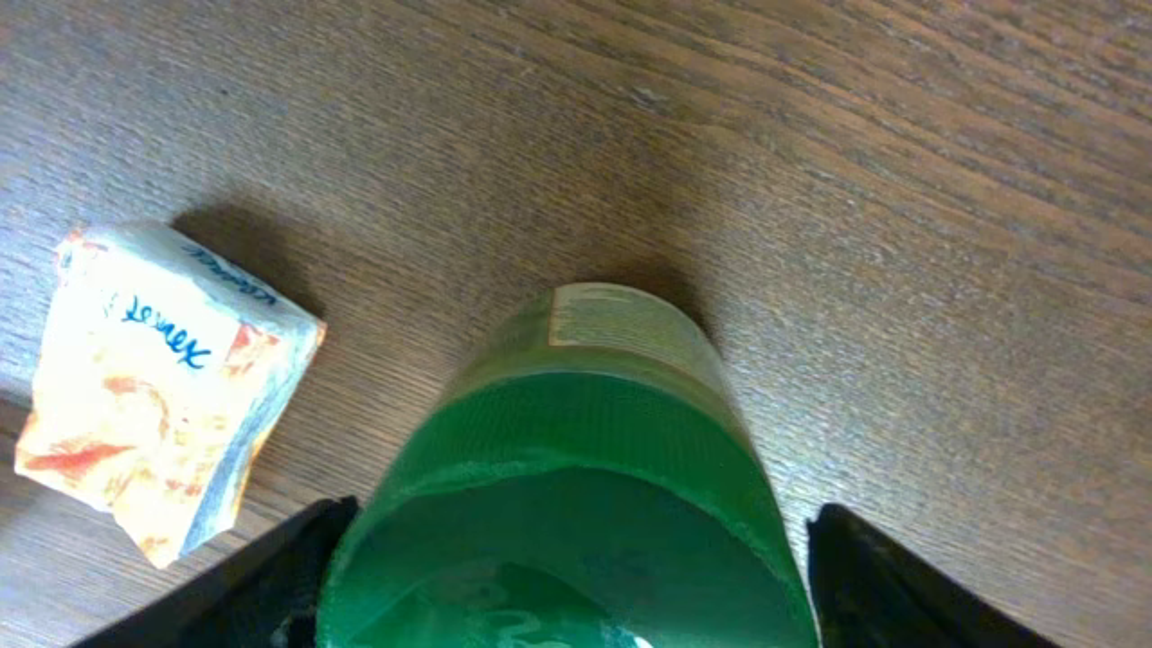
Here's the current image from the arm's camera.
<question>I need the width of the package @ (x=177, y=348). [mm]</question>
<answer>Just about 56 millimeters.</answer>
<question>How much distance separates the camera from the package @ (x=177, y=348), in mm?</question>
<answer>Close to 132 millimeters.</answer>
